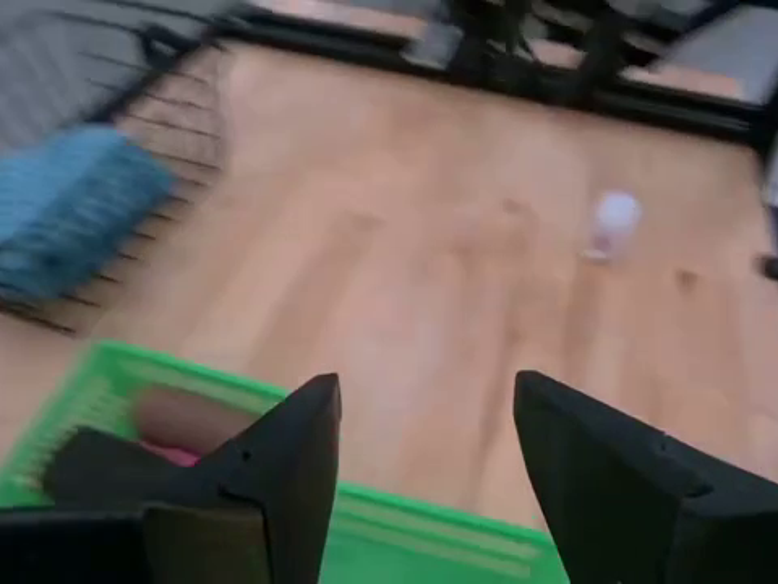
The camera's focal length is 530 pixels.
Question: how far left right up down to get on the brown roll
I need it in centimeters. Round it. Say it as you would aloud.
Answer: thirteen centimetres left / thirteen centimetres down

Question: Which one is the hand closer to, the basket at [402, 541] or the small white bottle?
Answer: the basket

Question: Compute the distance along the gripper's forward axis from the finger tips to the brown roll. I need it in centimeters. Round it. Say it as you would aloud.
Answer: eighteen centimetres

